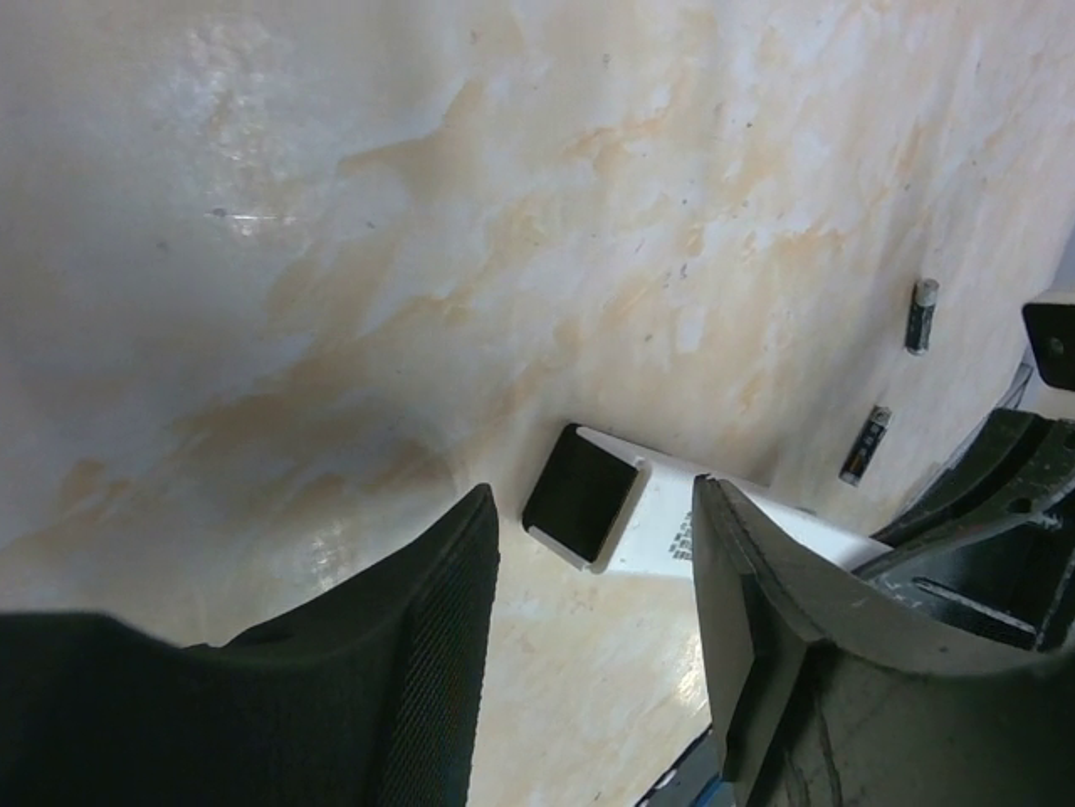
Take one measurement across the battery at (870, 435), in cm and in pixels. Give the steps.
True span ≈ 4.3 cm
Opposite edges: (847, 483), (884, 408)
Span in the image = sqrt((884 - 847)^2 + (483 - 408)^2) = 84 px
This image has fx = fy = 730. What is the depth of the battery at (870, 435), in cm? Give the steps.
Depth = focal length * true span / span in the image = 730 * 4.3 / 84 = 37.4 cm
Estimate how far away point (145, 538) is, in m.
0.11
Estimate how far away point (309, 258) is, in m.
0.11
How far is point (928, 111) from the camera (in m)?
0.27
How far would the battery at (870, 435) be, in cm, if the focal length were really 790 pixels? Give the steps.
Depth = focal length * true span / span in the image = 790 * 4.3 / 84 = 40.4 cm
